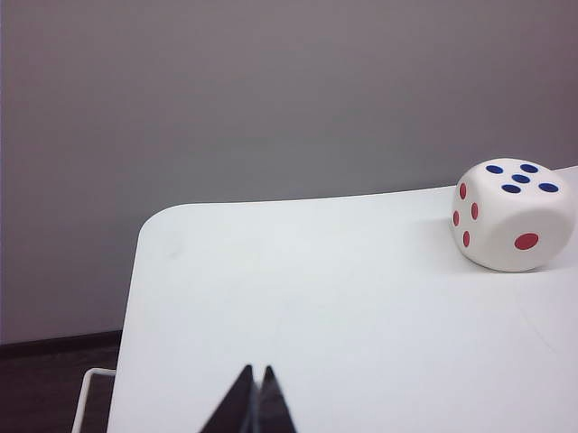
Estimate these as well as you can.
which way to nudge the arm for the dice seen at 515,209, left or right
Right
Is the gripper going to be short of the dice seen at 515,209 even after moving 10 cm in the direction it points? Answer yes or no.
Yes
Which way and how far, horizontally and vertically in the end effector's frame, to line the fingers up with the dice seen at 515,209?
19.4 cm right / 8.6 cm down
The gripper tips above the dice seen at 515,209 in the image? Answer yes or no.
No
